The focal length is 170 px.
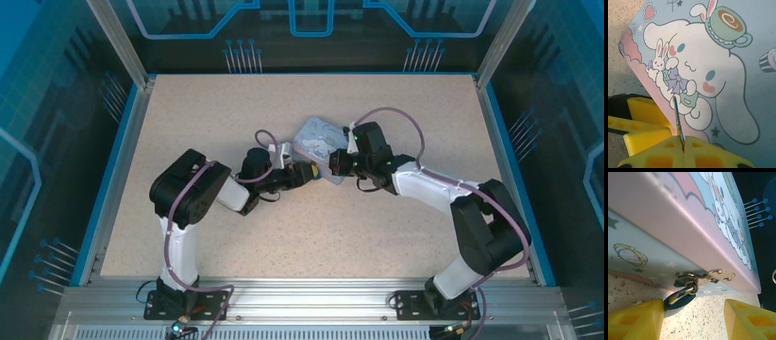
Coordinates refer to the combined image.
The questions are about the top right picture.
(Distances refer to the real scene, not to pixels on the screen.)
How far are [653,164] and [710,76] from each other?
66 millimetres

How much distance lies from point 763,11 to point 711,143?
3.47 inches

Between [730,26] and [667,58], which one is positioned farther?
[667,58]

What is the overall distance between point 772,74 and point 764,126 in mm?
29

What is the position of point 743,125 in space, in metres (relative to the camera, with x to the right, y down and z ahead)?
(0.030, 0.024, 0.100)

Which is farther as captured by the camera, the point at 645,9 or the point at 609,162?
the point at 645,9

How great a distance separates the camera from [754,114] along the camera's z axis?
9.9 cm

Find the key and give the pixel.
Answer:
[677,115]

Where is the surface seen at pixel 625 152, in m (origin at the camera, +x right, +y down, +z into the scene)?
(-0.048, 0.049, 0.119)

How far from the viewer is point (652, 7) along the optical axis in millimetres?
157

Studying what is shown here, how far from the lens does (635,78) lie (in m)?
0.258

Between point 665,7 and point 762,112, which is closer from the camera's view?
point 762,112

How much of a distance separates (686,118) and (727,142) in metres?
0.032

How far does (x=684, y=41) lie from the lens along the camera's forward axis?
13.2 centimetres

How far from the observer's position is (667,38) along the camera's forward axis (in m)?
0.140

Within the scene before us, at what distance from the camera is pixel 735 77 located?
0.108 meters

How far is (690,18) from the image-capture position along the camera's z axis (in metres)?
0.133

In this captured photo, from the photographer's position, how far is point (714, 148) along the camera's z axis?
77mm
